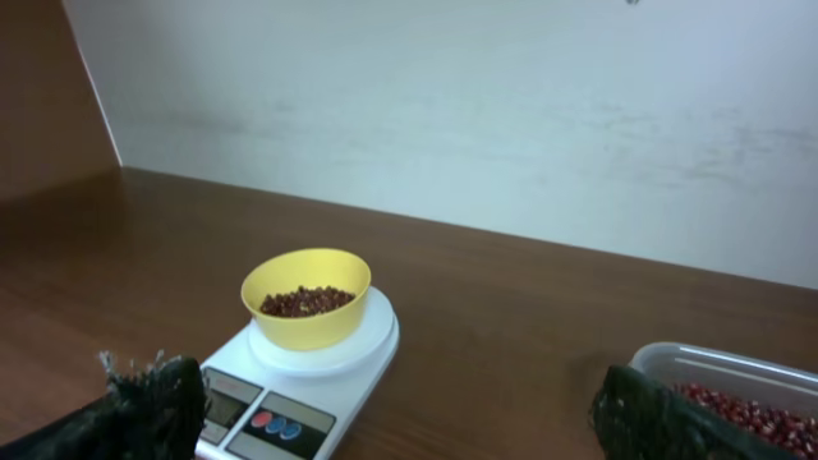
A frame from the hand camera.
Looking at this frame, should the TCP go left to align with the white scale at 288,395?
yes

What's the approach-axis offset to the pale-yellow bowl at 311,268 from the fingertips? Report lengths in mm. No need to be exact.
316

Please estimate how far the white scale lies ahead of the gripper tips along its pointing axis. Report lengths in mm. No need to be exact.
186

How far away does the container at 750,378 sit from the point where this was shot? Report lengths in mm. No need to be exact.
306

